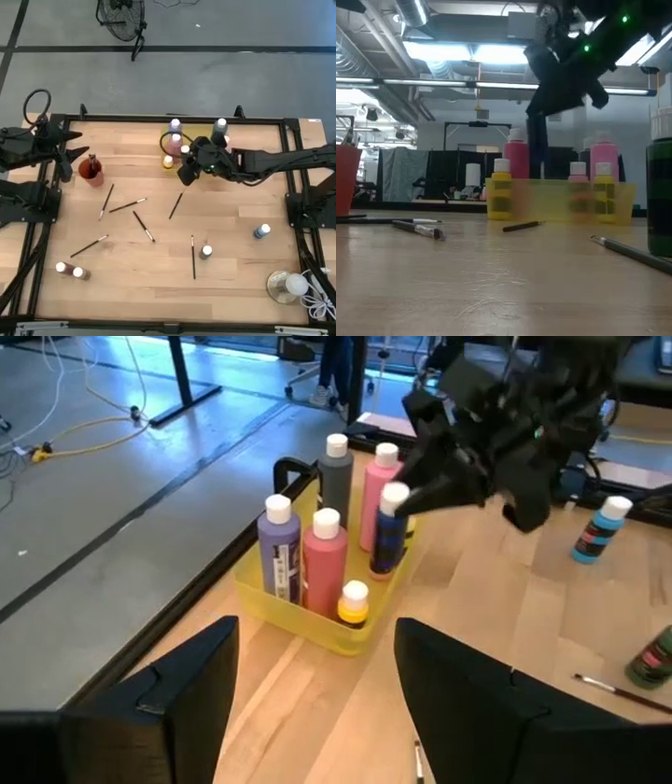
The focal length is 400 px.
Prompt: How much reach is still needed along the approach axis to get level with the yellow tray at 288,608?
A. 16.6 cm
B. 32.9 cm
C. 65.1 cm
D. 128.6 cm
Response: B.

